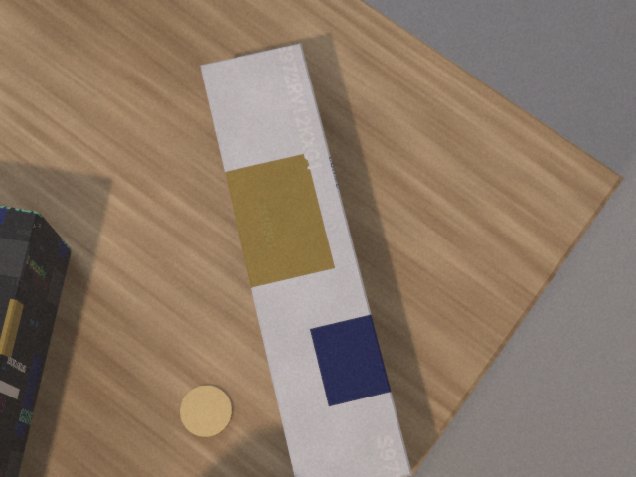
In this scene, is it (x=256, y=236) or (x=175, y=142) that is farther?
(x=175, y=142)

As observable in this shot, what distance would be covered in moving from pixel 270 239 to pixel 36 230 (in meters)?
0.091

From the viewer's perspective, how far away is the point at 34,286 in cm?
42.8

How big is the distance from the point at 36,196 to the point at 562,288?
903 millimetres

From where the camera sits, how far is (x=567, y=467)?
1228 mm

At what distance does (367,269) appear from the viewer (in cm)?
47.4

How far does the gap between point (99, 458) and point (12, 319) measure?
80mm

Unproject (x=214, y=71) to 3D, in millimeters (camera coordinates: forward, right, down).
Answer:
(456, -43, -70)

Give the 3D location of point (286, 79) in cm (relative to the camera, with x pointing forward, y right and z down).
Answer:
(45.6, -1.3, -6.7)

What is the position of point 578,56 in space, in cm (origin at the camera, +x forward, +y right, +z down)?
(135.7, 32.5, -22.7)

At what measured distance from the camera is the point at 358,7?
1.659 feet

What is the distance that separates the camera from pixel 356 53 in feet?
1.640

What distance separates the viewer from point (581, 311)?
1274mm

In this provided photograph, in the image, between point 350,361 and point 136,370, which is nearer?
point 350,361

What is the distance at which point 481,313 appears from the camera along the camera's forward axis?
46.9 centimetres

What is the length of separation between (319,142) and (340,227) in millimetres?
37

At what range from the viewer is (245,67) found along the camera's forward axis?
1.499ft

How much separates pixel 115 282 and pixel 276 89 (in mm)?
109

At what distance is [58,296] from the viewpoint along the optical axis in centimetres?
46.5

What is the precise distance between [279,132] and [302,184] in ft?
0.080

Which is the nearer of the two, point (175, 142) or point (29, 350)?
point (29, 350)
